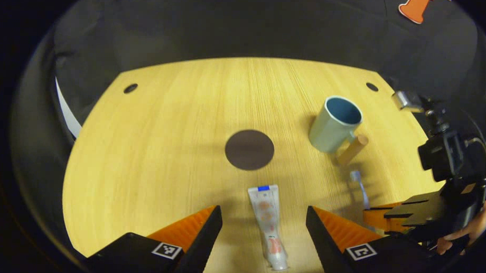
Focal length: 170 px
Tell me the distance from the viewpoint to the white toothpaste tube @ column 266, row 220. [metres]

0.242 m.

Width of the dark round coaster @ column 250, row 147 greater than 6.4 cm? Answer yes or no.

Yes.

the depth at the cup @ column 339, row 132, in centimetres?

29.5 cm.

